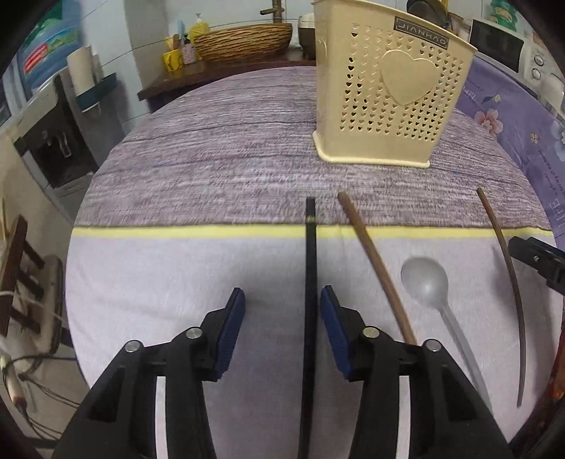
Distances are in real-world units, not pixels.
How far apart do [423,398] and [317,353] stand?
0.235 ft

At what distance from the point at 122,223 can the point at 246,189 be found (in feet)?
0.410

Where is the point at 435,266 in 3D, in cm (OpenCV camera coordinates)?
(11.4, 2.2, 13.1)

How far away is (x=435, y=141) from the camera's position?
167mm

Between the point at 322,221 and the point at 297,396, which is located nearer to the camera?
the point at 297,396

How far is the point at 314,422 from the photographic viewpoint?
84 mm

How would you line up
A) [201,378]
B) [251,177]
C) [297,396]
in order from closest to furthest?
[201,378]
[297,396]
[251,177]

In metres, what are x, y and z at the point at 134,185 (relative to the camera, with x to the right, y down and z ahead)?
(-0.164, -0.057, 0.193)

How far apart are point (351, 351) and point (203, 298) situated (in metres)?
0.096

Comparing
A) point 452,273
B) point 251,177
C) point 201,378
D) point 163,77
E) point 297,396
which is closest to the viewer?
point 201,378

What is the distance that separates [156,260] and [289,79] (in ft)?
1.371

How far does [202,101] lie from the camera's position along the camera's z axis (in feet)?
1.029

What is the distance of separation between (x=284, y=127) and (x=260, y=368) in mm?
242

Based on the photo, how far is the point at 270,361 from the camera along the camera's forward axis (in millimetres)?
106

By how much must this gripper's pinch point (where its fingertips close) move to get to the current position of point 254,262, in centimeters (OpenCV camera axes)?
(-1.8, -1.8, 1.0)

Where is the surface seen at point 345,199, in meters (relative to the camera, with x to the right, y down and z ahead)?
(0.049, -0.029, 0.161)

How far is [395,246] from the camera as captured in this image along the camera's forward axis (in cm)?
14.3

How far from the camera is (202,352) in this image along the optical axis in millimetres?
65

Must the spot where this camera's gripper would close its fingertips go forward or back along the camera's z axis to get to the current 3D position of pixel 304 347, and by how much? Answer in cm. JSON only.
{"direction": "back", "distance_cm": 2.1}

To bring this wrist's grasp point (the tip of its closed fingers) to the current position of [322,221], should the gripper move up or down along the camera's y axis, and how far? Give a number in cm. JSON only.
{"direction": "up", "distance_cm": 4.6}

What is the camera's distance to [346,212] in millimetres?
158

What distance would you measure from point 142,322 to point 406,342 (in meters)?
0.171

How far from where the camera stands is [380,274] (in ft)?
0.422

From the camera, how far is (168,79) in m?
0.544

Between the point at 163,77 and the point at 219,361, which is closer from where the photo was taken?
the point at 219,361

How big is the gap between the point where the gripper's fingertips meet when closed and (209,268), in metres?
0.051

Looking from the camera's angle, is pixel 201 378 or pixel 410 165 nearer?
pixel 201 378
